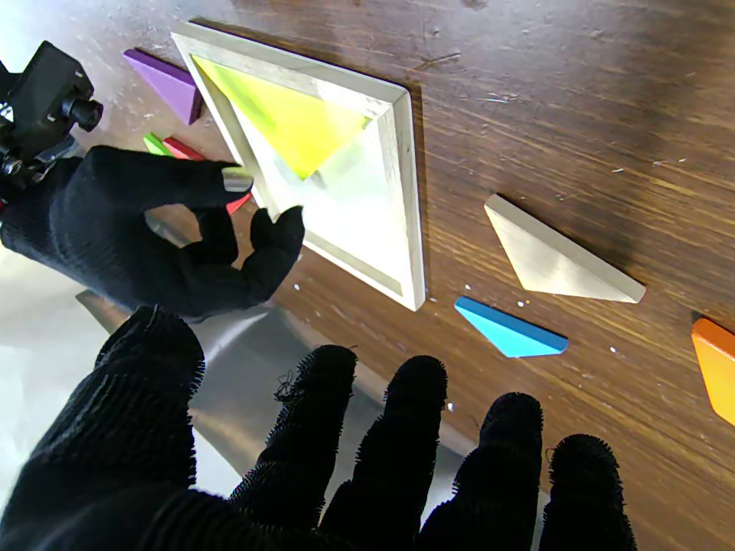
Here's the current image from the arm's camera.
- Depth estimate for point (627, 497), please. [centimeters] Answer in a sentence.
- Point (627, 497) has a depth from the camera of 31.8 cm.
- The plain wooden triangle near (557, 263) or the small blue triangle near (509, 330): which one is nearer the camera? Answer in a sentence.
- Looking at the plain wooden triangle near (557, 263) and the small blue triangle near (509, 330), what sits nearer the lens is the plain wooden triangle.
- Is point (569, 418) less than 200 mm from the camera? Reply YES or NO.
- NO
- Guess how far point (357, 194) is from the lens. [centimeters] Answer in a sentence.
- Point (357, 194) sits 25.3 cm from the camera.
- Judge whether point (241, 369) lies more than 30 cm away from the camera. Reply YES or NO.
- YES
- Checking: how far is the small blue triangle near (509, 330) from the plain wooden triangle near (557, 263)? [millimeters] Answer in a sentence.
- The actual distance between the small blue triangle near (509, 330) and the plain wooden triangle near (557, 263) is close to 75 mm.
